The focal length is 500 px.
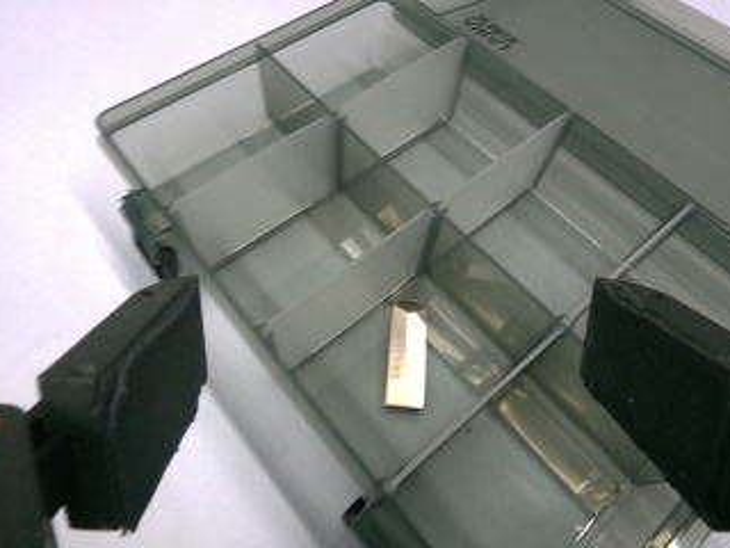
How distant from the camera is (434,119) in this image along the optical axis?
0.213 metres

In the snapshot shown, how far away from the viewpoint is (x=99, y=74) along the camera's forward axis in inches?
9.00

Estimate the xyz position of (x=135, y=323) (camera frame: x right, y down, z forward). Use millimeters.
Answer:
(-35, 7, 74)

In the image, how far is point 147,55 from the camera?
23.6 centimetres

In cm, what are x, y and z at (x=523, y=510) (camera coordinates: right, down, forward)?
(4.7, 7.0, 14.8)

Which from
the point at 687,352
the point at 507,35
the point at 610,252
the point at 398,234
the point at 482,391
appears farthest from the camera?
the point at 507,35

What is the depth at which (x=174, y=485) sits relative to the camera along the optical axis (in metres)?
0.147

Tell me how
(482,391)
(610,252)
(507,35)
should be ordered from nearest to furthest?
(482,391) → (610,252) → (507,35)

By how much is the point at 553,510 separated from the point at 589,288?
0.257 ft

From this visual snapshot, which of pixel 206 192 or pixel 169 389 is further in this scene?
pixel 206 192

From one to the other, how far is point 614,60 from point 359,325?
188 mm

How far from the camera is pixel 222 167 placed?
203 millimetres

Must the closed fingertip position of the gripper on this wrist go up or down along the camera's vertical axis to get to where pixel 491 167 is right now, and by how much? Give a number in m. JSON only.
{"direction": "up", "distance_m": 0.039}

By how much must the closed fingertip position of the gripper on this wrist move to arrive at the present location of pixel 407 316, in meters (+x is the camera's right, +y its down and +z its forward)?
(0.009, 0.008, 0.060)

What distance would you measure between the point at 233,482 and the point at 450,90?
0.544 ft

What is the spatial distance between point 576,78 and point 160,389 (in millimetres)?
236

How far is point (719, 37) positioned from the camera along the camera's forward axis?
0.811ft

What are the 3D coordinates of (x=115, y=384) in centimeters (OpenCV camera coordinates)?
(-3.2, 1.4, 6.2)

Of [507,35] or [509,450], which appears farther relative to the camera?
[507,35]

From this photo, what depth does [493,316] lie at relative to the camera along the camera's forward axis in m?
0.160

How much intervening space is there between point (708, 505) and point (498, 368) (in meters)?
0.100

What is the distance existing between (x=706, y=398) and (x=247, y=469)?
12.4 cm

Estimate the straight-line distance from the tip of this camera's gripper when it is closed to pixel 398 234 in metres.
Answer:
0.035

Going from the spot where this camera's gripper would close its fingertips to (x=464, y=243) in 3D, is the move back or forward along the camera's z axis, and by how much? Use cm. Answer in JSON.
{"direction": "forward", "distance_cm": 3.3}

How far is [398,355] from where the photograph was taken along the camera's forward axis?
6.55 inches

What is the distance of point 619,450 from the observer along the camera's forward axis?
0.153m

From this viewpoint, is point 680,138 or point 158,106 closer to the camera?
point 158,106
